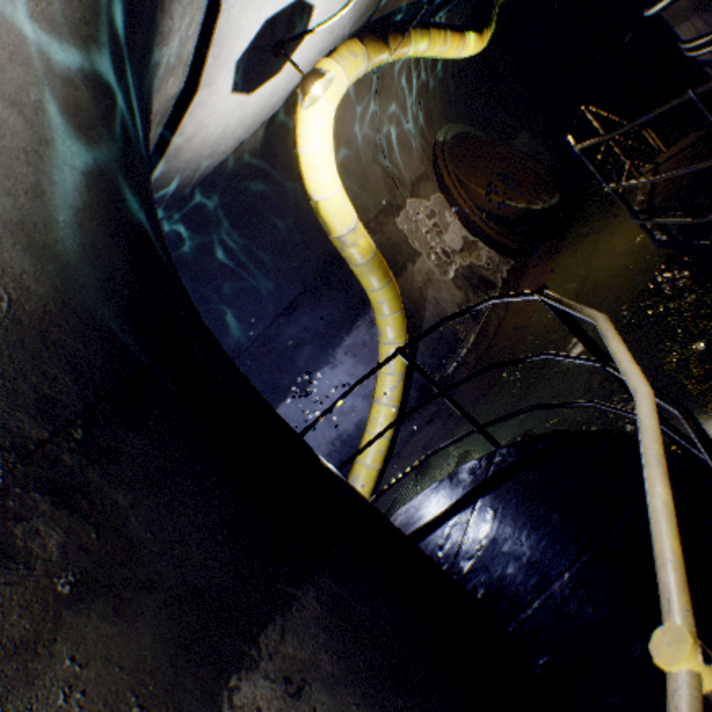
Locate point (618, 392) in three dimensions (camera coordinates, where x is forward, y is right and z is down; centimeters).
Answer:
(507, 271, 38)

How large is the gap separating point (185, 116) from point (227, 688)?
4.21 meters

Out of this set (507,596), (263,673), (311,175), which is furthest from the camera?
(311,175)

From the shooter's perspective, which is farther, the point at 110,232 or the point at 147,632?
the point at 110,232

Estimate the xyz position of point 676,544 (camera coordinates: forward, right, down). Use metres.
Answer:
(0.87, 0.58, 0.34)

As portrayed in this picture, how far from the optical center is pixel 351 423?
8.20 m

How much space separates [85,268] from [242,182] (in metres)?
5.09

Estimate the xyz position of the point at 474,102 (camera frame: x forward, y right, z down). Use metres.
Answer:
(11.81, 2.78, -5.79)

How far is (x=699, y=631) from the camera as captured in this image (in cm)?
192

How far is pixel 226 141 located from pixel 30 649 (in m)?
5.13

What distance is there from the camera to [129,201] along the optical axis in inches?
92.1

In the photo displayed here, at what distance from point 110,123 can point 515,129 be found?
12.5 meters

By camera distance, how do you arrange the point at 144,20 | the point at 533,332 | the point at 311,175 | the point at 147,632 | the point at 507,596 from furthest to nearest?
the point at 533,332, the point at 311,175, the point at 507,596, the point at 144,20, the point at 147,632

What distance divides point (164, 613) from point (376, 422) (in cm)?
609

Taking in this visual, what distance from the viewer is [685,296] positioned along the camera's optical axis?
17.9ft

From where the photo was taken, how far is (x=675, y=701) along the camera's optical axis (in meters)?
0.67

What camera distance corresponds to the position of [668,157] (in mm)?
6572

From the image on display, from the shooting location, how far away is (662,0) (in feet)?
14.2

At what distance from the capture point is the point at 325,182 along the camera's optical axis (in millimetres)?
5904

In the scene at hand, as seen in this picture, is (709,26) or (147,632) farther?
(709,26)

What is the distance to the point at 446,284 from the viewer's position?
8797 millimetres

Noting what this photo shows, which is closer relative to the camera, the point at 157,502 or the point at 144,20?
the point at 157,502

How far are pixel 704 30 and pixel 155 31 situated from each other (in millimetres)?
4502
